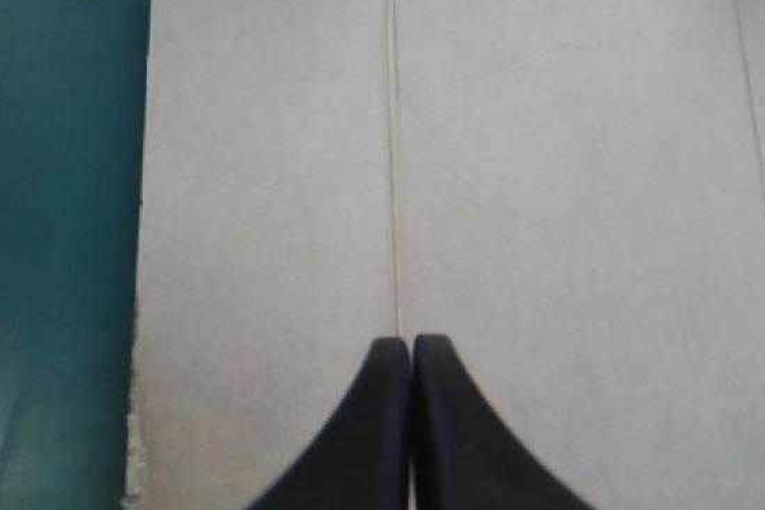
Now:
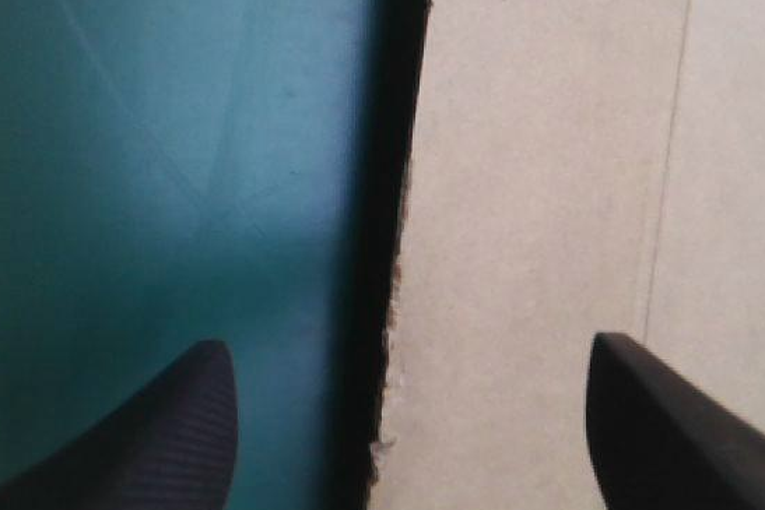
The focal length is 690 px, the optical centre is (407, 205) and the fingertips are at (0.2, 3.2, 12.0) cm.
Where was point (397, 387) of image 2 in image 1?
[140, 455]
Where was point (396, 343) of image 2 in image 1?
[136, 422]
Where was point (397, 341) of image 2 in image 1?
[137, 422]
